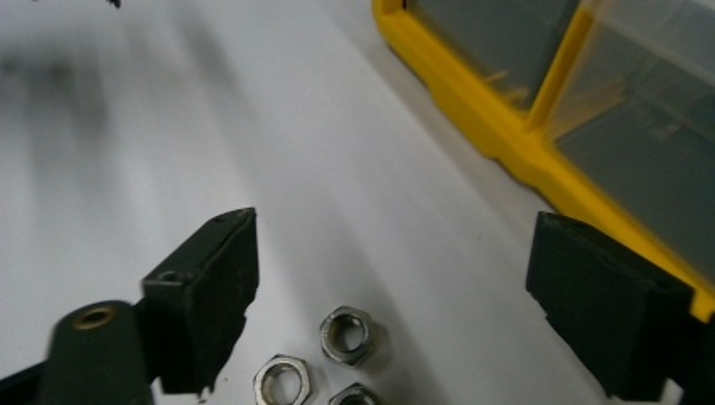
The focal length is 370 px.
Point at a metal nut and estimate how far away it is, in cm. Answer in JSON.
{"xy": [346, 316], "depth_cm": 15.1}
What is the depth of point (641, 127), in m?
0.13
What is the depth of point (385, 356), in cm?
15.0
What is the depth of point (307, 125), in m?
0.22
